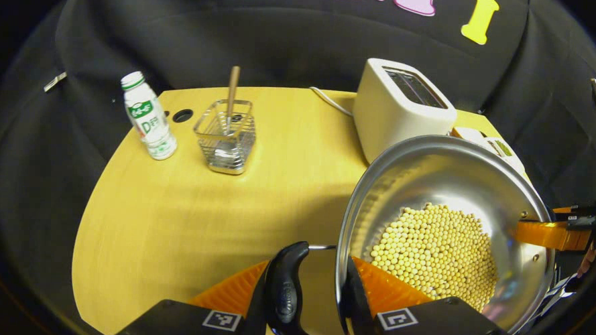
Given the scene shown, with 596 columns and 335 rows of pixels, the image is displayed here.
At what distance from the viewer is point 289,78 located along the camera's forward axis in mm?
644

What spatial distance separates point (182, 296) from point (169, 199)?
7.14 inches

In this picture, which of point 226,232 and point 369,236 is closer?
point 369,236

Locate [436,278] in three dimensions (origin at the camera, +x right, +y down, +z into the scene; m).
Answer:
(0.134, 0.126, 0.151)

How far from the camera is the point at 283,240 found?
0.290 meters

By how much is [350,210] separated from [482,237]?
0.691ft

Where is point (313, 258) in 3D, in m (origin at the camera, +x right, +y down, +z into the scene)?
(0.020, 0.140, 0.265)

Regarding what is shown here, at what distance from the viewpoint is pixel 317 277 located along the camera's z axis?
0.248 m

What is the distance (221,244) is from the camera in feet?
0.906

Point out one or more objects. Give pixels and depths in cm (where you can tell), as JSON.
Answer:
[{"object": "wire basket", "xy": [226, 134]}, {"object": "bottle", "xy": [148, 116], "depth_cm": 29.5}, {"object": "steel pot", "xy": [436, 173], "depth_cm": 20.1}]

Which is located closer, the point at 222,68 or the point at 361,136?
the point at 361,136

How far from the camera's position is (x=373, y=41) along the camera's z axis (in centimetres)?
52.2

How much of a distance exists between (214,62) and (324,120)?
1.369 ft

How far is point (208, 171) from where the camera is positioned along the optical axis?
36.3 cm

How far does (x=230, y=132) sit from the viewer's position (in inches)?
13.97

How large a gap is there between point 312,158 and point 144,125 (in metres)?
0.321

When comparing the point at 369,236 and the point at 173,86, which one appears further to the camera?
the point at 173,86

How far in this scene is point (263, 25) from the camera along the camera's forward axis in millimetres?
477
